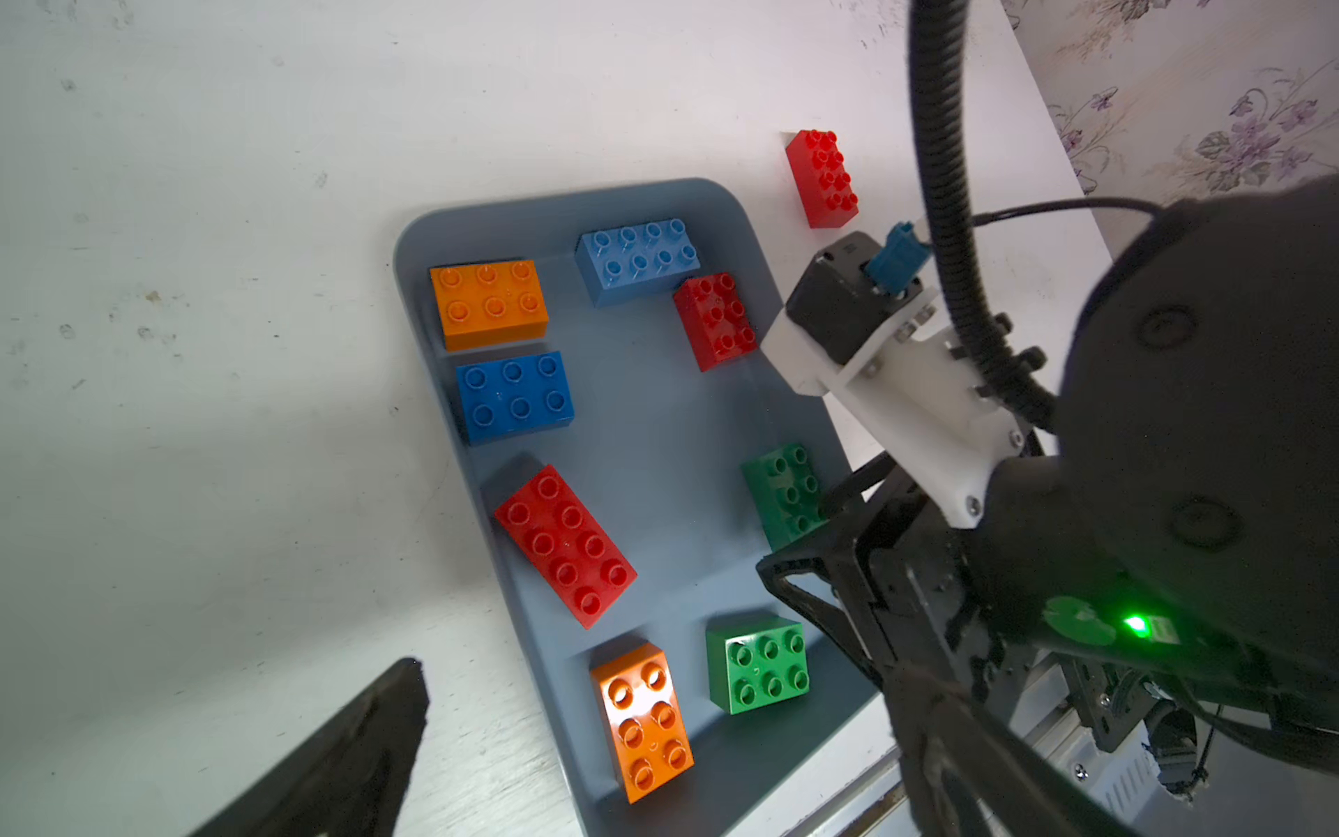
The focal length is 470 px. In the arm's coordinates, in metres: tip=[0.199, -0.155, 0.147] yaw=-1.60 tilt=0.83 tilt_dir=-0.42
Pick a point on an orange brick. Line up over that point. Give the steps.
Orange brick: at (490, 298)
Spot straight below the gripper: (547, 610)
Offset right in the image ≈ -0.038 m
Offset up in the image ≈ 0.131 m
Image right, in the arm's axes = (cos(yaw), sin(yaw)) = (cos(-1.60), sin(-1.60)) = (-0.029, -1.000)
Image up, in the arm's axes = (-sin(yaw), cos(yaw)) = (1.000, -0.029)
Move = offset right × image right + offset up × image up = -0.038 × (-0.029, -1.000) + 0.131 × (1.000, -0.029) = (0.132, 0.034) m
Goal = tip + move = (0.199, -0.155) + (0.132, 0.034) = (0.331, -0.121) m
Length of the move = √(0.132² + 0.034²) = 0.136 m
Lined up before moving (within 0.02 m)? 0.136 ≥ 0.02, so no
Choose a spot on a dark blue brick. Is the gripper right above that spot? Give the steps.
Dark blue brick: at (513, 393)
Spot straight below the gripper: (547, 610)
Offset right in the image ≈ -0.025 m
Offset up in the image ≈ 0.090 m
Image right, in the arm's axes = (cos(yaw), sin(yaw)) = (cos(-1.60), sin(-1.60)) = (-0.029, -1.000)
Image up, in the arm's axes = (-sin(yaw), cos(yaw)) = (1.000, -0.029)
Move = offset right × image right + offset up × image up = -0.025 × (-0.029, -1.000) + 0.090 × (1.000, -0.029) = (0.091, 0.022) m
Goal = tip + move = (0.199, -0.155) + (0.091, 0.022) = (0.290, -0.133) m
Length of the move = √(0.091² + 0.022²) = 0.094 m
Lined up (within 0.02 m)? 0.094 ≥ 0.02, so no
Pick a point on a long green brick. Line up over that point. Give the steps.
Long green brick: at (755, 652)
Spot straight below the gripper: (547, 610)
Offset right in the image ≈ 0.101 m
Offset up in the image ≈ -0.020 m
Image right, in the arm's axes = (cos(yaw), sin(yaw)) = (cos(-1.60), sin(-1.60)) = (-0.029, -1.000)
Image up, in the arm's axes = (-sin(yaw), cos(yaw)) = (1.000, -0.029)
Move = offset right × image right + offset up × image up = 0.101 × (-0.029, -1.000) + (-0.020) × (1.000, -0.029) = (-0.023, -0.100) m
Goal = tip + move = (0.199, -0.155) + (-0.023, -0.100) = (0.176, -0.255) m
Length of the move = √((-0.023)² + (-0.100)²) = 0.103 m
Lined up before moving (within 0.02 m)? 0.103 ≥ 0.02, so no
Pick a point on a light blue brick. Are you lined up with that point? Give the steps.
Light blue brick: at (639, 259)
Spot straight below the gripper: (547, 610)
Offset right in the image ≈ 0.035 m
Offset up in the image ≈ 0.168 m
Image right, in the arm's axes = (cos(yaw), sin(yaw)) = (cos(-1.60), sin(-1.60)) = (-0.029, -1.000)
Image up, in the arm's axes = (-sin(yaw), cos(yaw)) = (1.000, -0.029)
Move = offset right × image right + offset up × image up = 0.035 × (-0.029, -1.000) + 0.168 × (1.000, -0.029) = (0.167, -0.040) m
Goal = tip + move = (0.199, -0.155) + (0.167, -0.040) = (0.366, -0.195) m
Length of the move = √(0.167² + (-0.040)²) = 0.172 m
Lined up (within 0.02 m)? 0.172 ≥ 0.02, so no
